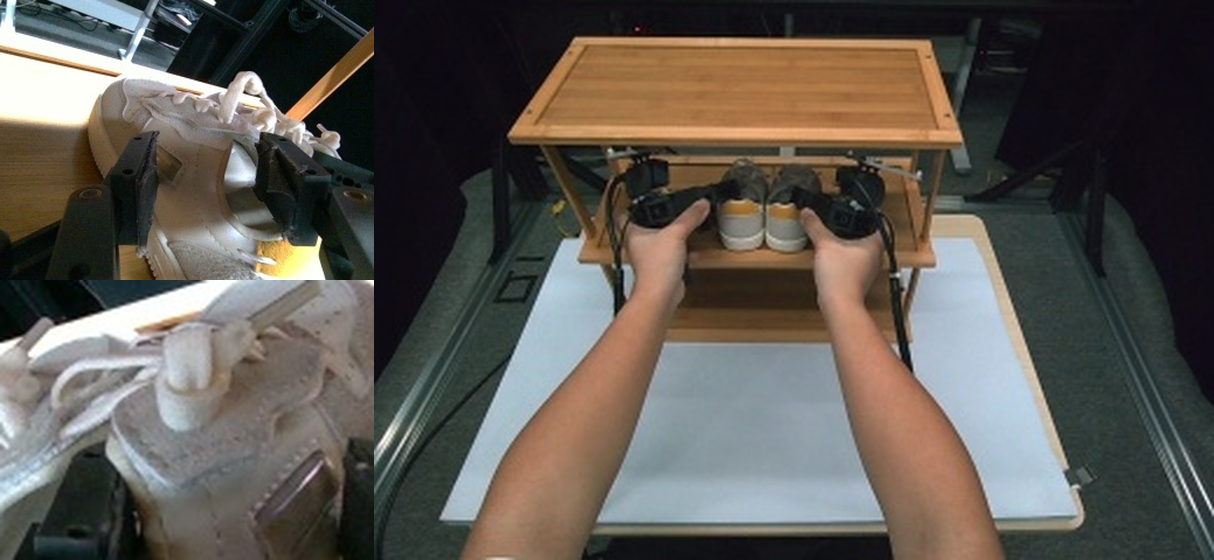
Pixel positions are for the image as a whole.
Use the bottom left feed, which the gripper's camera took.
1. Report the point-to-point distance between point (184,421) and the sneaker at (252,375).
0.8 in.
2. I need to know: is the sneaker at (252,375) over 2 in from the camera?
Yes.
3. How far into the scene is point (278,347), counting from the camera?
4.7 in.
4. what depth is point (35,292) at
59.8 in.
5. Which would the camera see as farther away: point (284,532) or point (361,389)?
Point (361,389).
